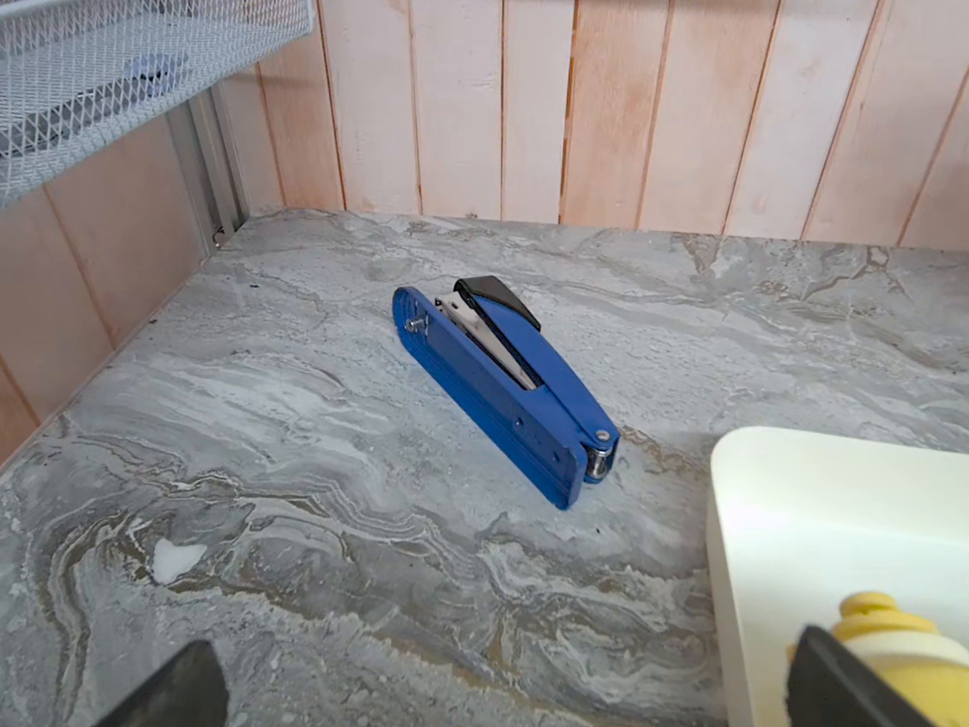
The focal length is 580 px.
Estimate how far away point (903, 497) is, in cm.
23.3
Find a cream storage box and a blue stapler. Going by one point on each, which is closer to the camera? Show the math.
Cream storage box: at (946, 515), depth ≈ 23.4 cm
Blue stapler: at (504, 391), depth ≈ 26.4 cm
Comparison: 23.4 < 26.4
Answer: cream storage box
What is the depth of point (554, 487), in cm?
25.1
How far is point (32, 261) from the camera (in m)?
0.327
